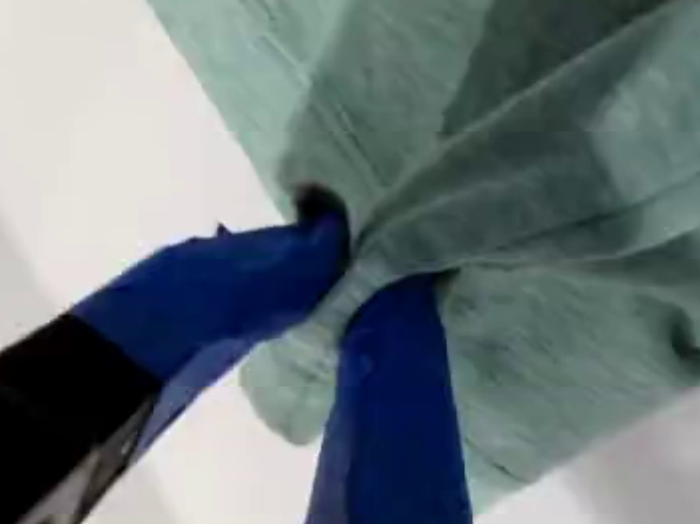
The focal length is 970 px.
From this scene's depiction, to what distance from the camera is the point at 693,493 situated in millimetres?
164

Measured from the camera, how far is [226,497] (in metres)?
0.238

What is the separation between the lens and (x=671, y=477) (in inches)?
6.52

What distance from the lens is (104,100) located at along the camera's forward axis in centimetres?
20.6

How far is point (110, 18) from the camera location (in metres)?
0.197

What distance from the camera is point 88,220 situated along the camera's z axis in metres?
0.224

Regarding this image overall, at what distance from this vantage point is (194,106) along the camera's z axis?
0.194m

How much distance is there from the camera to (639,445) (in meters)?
0.167

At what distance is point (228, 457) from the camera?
0.232 metres

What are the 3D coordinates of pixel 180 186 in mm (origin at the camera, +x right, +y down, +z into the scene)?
(-35, -16, 204)
